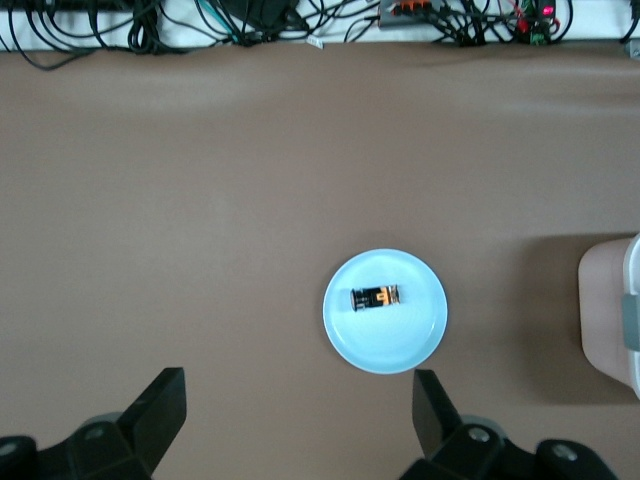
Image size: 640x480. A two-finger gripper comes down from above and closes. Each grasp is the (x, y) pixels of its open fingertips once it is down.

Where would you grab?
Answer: [[366, 270], [385, 319]]

